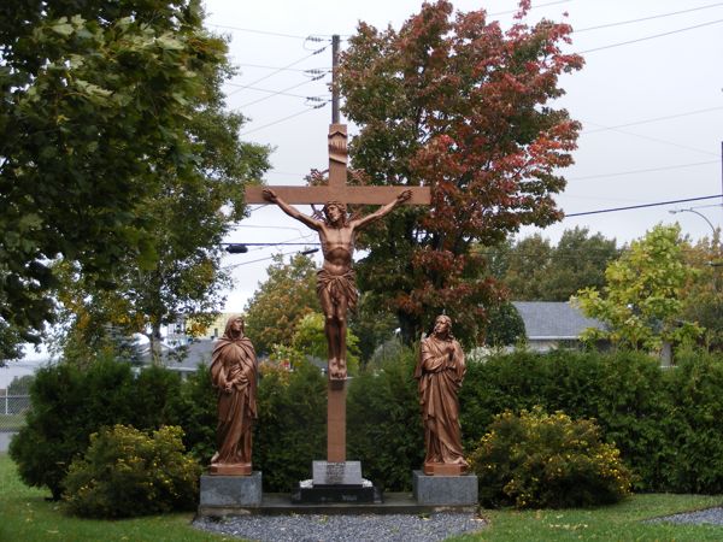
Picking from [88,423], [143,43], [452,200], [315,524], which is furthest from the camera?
[452,200]

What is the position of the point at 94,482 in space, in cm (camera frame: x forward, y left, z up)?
(1312, 307, -244)

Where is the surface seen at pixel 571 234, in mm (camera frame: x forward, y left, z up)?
(65625, -12114, 2117)

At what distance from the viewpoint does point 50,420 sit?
49.0ft

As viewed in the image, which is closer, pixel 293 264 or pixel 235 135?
pixel 235 135

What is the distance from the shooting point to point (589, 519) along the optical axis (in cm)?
1213

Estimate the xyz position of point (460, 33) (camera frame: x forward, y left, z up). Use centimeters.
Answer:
(2184, -191, 456)

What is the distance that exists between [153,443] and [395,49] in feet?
35.4

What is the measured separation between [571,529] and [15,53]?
273 inches

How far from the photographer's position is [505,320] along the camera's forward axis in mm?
42188

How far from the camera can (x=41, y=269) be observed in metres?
8.93

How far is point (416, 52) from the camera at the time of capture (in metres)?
21.4

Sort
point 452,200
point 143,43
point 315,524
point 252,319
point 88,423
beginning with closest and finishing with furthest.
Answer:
point 143,43 < point 315,524 < point 88,423 < point 452,200 < point 252,319

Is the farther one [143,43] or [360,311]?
[360,311]

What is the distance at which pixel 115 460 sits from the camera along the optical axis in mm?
13281

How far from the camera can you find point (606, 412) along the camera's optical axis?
50.6 feet

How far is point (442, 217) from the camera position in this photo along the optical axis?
20.4 metres

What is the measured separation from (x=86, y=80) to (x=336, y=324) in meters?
5.81

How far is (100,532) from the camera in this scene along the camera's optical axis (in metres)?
11.7

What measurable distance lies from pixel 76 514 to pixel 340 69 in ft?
37.6

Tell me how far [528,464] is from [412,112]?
9528 millimetres

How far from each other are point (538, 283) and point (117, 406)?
51327mm

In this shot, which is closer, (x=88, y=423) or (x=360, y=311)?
(x=88, y=423)
